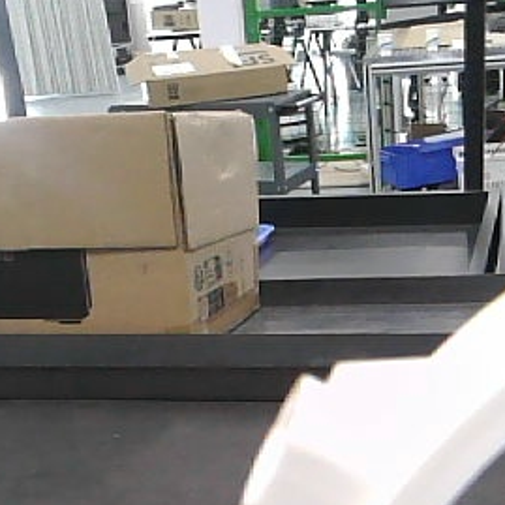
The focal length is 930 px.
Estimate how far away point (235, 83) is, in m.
3.052
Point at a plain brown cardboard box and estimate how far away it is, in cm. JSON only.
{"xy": [151, 192], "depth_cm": 91.0}
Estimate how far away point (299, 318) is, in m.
1.171
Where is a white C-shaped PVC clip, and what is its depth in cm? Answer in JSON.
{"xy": [376, 447], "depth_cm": 8.7}
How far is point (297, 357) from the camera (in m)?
0.922
